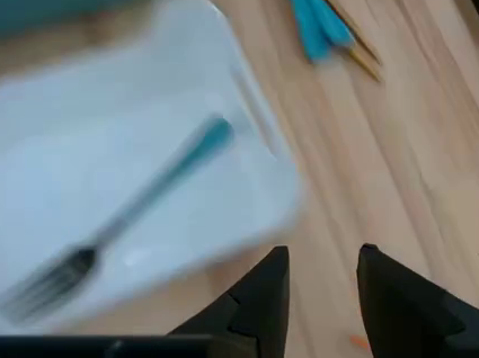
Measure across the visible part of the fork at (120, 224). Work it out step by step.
True span ~ 18.4 cm
Edges: (11, 318), (232, 129)
Apparent span = sqrt((232 - 11)**2 + (318 - 129)**2) = 291 px
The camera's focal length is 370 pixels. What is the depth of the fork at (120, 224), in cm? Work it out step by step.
Depth = focal length * true span / apparent span = 370 * 18.4 / 291 = 23.4 cm
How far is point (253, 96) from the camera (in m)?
0.267
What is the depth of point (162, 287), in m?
0.234
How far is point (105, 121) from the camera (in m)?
0.254
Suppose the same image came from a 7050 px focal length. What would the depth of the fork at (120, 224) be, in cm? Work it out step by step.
Depth = focal length * true span / apparent span = 7050 * 18.4 / 291 = 445.8 cm
